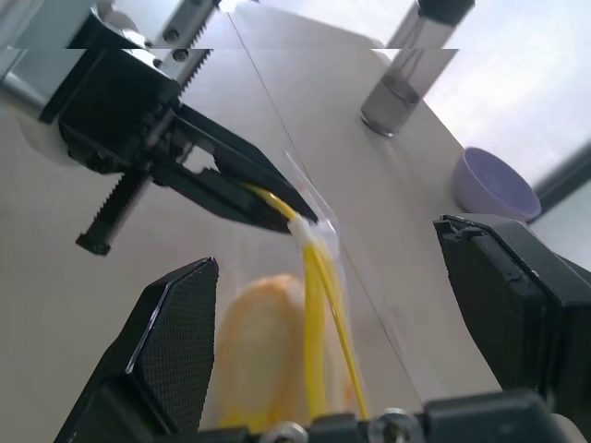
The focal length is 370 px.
> From the camera, how far is the point at (398,162)?
0.557 meters
> The point at (209,180) nearer to the lens than the point at (150,379)?
nope
> distance camera the point at (175,141)
0.156 meters
